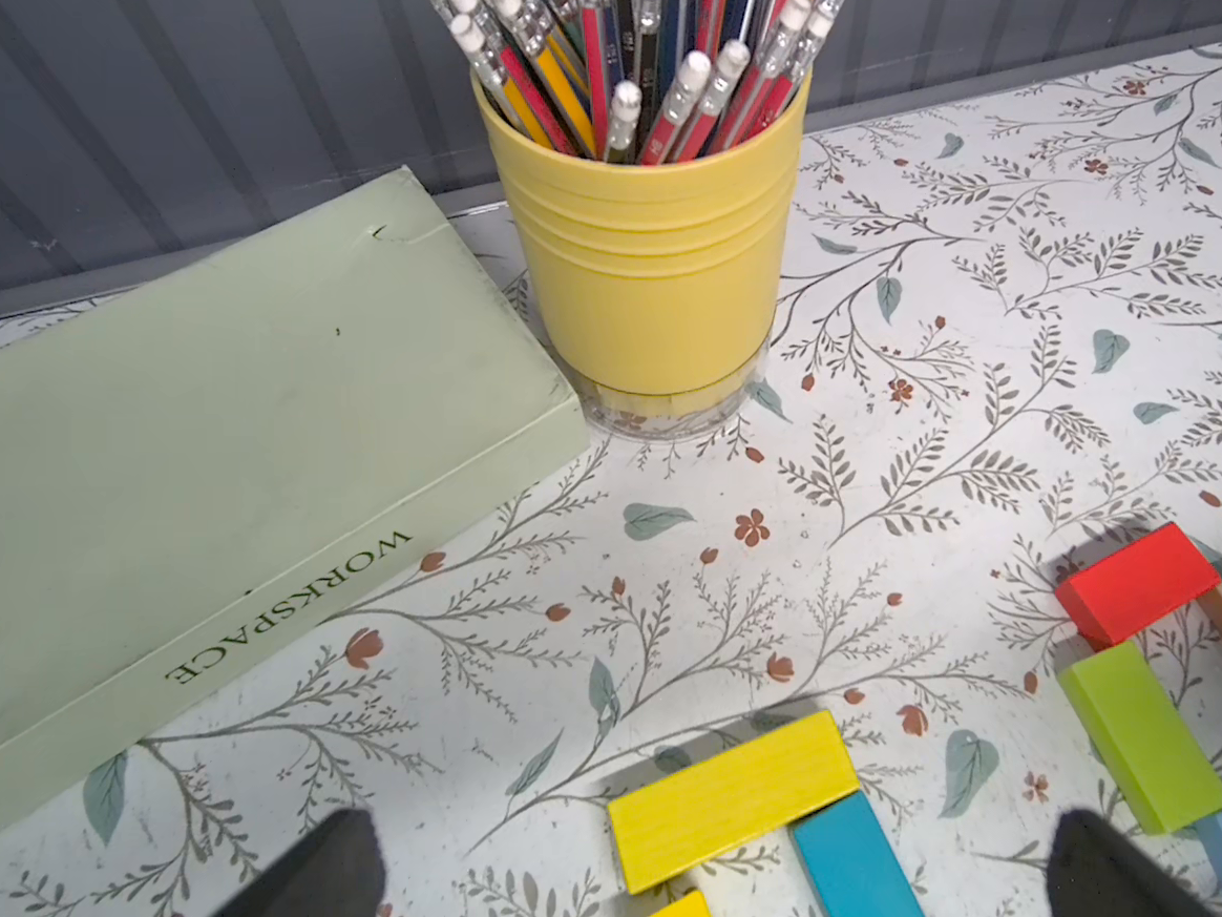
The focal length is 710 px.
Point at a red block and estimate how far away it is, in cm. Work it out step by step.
Location: (1155, 572)
Edge pixels: (1075, 622), (1197, 549)
Span in pixels = √((1197 - 1075)² + (622 - 549)²) = 142 px
Real span ≈ 6.3 cm
Distance from the camera = focal length · real span / span in pixels = 710 · 6.3 / 142 = 31.5 cm
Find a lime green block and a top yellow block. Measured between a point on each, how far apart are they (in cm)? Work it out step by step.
Lime green block: pixel (1168, 783), depth ≈ 26.0 cm
Top yellow block: pixel (735, 796), depth ≈ 25.7 cm
Offset in the image plane ≈ 16.0 cm
Depth offset = 26.0 - 25.7 = 0.3 cm
Distance = √(offset in the image plane² + depth offset²) = √(16.0² + 0.3²) = 16.0 cm
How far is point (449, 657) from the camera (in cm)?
29.5
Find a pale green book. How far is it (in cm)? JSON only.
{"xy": [119, 503], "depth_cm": 28.2}
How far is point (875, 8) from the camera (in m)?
0.466
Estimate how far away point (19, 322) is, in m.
0.388
